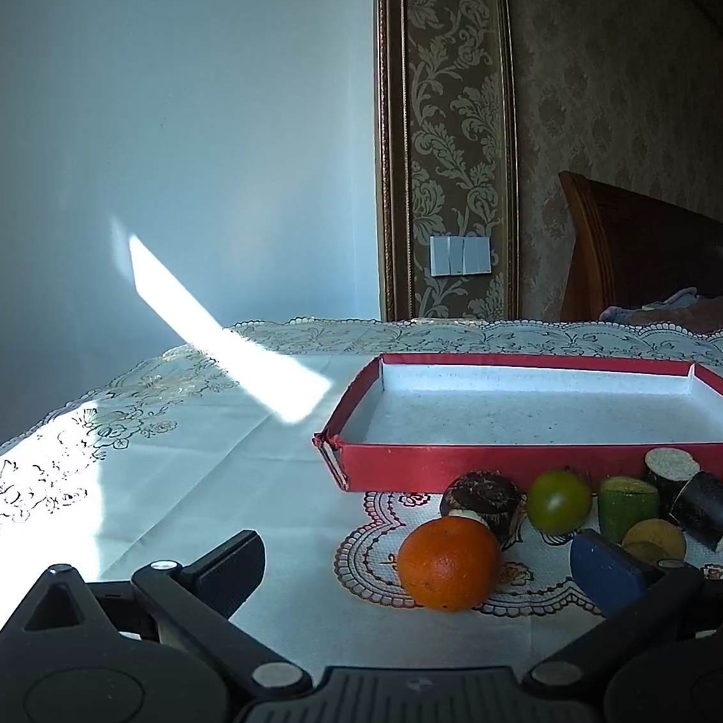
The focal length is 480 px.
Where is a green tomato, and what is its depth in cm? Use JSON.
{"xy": [559, 497], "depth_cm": 22.5}
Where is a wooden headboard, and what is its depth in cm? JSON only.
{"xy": [641, 247], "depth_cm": 137.6}
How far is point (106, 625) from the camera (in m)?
0.065
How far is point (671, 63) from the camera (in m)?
1.454
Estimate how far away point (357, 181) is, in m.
0.883
